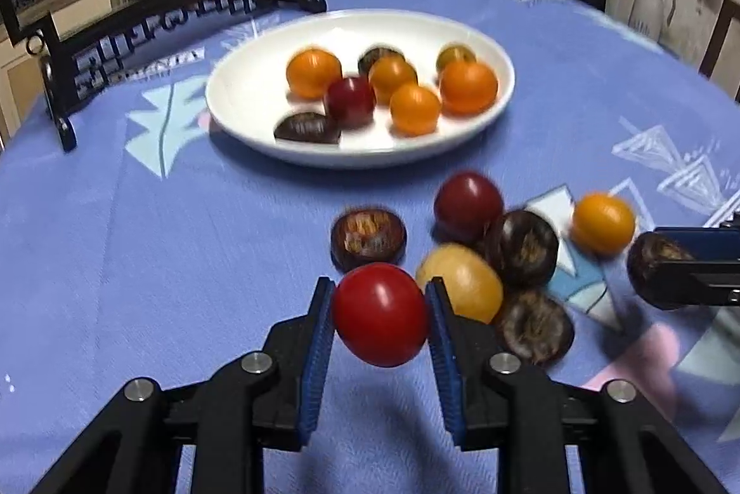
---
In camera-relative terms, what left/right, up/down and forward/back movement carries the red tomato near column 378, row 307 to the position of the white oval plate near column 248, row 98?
4.4 inches to the left, 4.5 inches up, 8.3 inches forward

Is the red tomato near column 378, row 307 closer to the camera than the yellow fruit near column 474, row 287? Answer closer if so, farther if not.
Closer

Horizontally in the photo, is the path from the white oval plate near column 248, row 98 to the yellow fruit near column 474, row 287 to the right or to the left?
Right

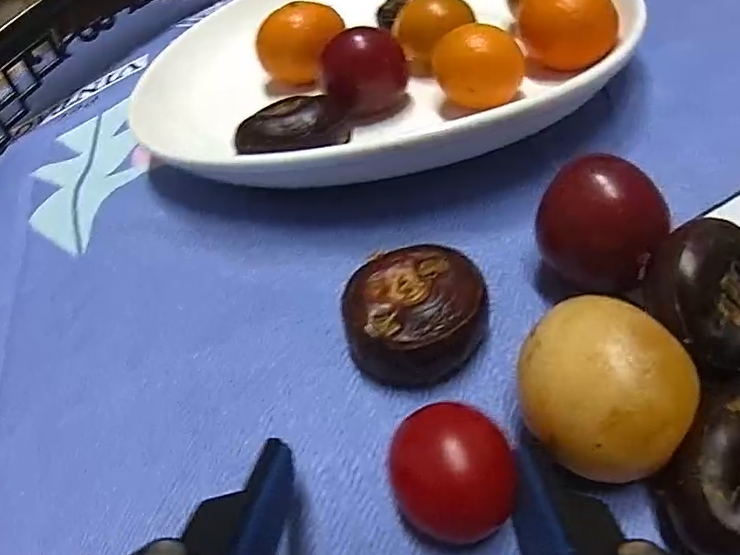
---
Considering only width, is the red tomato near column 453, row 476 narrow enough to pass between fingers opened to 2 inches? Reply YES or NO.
YES

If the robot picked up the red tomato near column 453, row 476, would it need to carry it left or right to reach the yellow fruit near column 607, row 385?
Right

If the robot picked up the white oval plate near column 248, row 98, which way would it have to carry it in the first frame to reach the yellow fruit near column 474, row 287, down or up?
Down

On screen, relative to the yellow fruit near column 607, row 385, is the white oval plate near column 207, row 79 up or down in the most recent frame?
Up

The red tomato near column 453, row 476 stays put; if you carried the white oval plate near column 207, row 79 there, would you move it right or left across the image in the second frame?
Right

